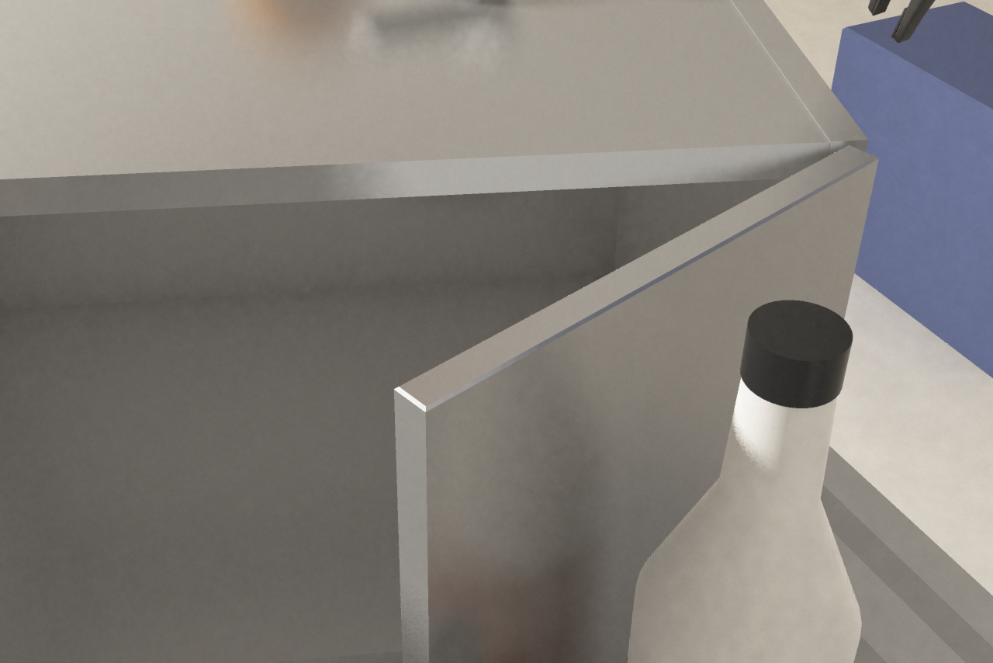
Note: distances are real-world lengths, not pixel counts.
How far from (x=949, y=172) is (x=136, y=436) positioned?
1449 millimetres

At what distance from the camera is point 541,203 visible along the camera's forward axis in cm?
87.9

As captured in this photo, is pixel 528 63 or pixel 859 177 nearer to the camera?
pixel 859 177

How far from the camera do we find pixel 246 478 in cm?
74.6

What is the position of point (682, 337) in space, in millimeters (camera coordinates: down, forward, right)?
(2, 458, 64)

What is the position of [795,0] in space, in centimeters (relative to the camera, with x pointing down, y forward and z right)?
(-77.0, 308.8, 69.6)

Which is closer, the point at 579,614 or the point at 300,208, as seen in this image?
the point at 579,614

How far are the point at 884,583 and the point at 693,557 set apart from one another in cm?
32.8

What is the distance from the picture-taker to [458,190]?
1.641 ft

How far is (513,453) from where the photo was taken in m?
0.416

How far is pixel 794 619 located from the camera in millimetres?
415

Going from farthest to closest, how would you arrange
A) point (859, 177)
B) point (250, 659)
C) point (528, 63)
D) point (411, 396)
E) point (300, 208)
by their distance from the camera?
point (300, 208), point (250, 659), point (528, 63), point (859, 177), point (411, 396)

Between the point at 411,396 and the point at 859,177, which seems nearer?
the point at 411,396

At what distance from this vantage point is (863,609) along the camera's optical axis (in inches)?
27.41

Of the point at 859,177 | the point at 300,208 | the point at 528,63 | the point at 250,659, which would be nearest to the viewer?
the point at 859,177

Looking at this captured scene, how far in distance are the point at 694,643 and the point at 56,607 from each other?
0.376m

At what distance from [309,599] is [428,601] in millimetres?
269

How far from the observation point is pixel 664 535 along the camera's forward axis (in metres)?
0.518

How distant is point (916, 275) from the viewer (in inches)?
79.60

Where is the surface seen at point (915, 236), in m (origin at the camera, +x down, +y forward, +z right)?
(-0.143, 2.002, 0.631)

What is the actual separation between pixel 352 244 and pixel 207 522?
236 millimetres

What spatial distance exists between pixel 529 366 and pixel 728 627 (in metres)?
0.105

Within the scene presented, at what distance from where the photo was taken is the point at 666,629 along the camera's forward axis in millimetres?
431
